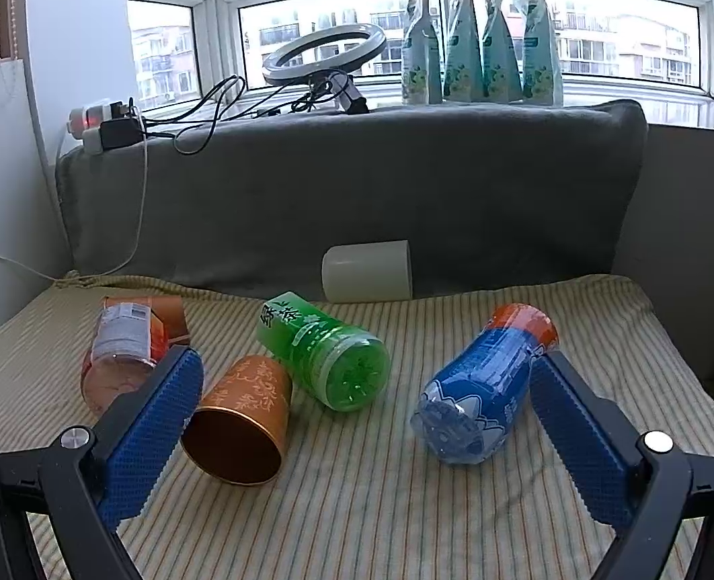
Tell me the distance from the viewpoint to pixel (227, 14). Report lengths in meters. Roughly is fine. Looks like 1.01 m.
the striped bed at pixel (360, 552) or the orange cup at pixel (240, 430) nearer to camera The striped bed is closer.
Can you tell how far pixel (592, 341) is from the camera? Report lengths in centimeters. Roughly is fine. Looks like 33 cm.
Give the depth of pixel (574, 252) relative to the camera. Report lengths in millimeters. 447 mm, roughly.
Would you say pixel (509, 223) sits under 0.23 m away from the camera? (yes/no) no
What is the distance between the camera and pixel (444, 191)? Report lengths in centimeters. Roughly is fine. That's 44 cm.
